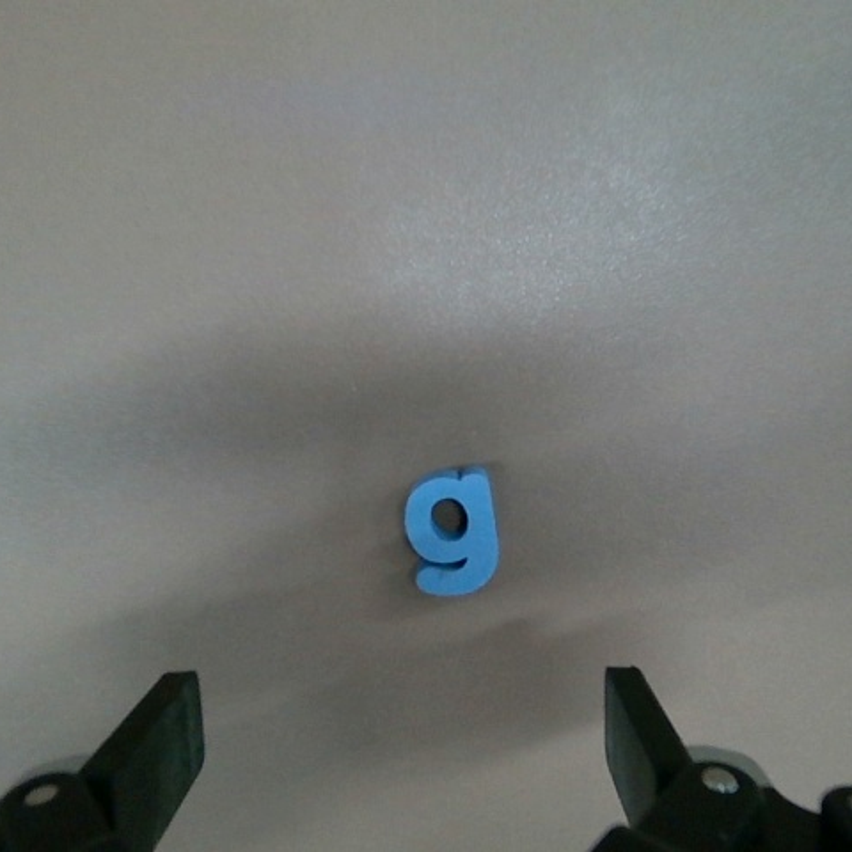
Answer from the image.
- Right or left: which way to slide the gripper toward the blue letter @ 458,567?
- right
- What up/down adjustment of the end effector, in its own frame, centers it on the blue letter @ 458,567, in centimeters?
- up by 2.0 cm
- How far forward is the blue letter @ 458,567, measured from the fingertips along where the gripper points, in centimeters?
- 2.2 cm
